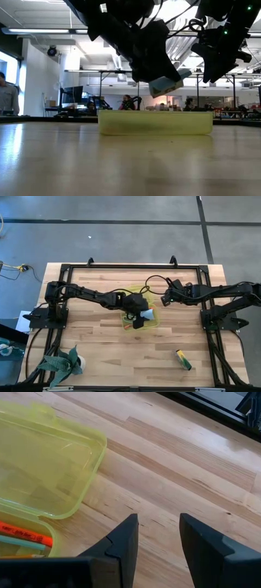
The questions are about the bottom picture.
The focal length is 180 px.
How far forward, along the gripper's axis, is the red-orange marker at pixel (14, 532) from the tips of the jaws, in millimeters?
85 mm
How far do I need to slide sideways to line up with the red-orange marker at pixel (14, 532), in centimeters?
left: 17 cm
